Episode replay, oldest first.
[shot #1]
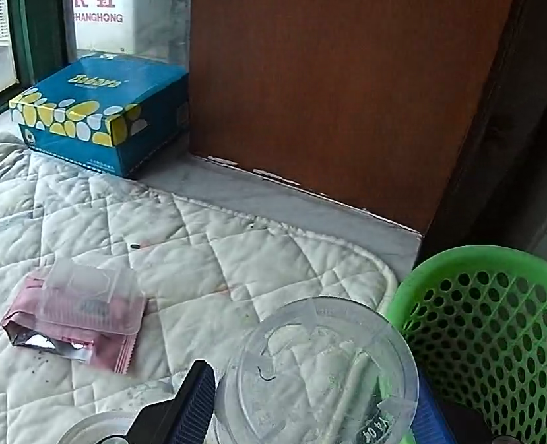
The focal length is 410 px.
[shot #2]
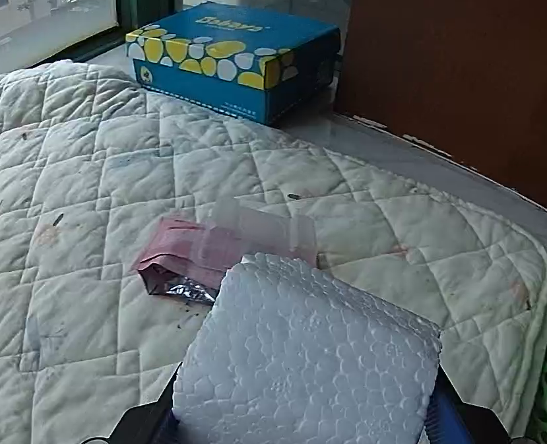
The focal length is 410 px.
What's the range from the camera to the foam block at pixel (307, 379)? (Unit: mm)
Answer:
roughly 93 mm
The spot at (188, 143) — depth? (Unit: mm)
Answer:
roughly 403 mm
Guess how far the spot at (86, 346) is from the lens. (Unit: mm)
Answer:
roughly 244 mm
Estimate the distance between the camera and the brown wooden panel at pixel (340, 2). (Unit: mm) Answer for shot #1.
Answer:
roughly 313 mm
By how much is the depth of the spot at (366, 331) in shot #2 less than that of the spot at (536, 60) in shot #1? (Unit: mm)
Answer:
393 mm
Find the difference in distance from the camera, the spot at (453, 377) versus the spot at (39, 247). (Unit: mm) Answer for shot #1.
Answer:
roughly 58 mm
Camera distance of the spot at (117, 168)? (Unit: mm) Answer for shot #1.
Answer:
roughly 439 mm
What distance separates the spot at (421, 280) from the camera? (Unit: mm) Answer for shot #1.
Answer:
roughly 291 mm
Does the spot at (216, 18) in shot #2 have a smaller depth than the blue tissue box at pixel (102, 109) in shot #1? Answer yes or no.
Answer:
no
